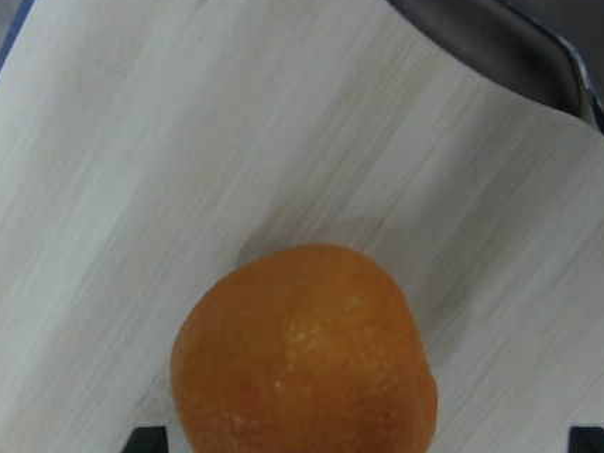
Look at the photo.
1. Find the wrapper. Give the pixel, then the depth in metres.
No wrapper in view, so I can't say.
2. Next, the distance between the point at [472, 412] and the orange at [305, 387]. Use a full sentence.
In the real scene, the point at [472, 412] and the orange at [305, 387] are separated by 0.10 meters, point to point.
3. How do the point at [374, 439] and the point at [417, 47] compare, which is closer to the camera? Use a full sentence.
Comparing the point at [374, 439] with the point at [417, 47], the nearer to the camera is the point at [374, 439].
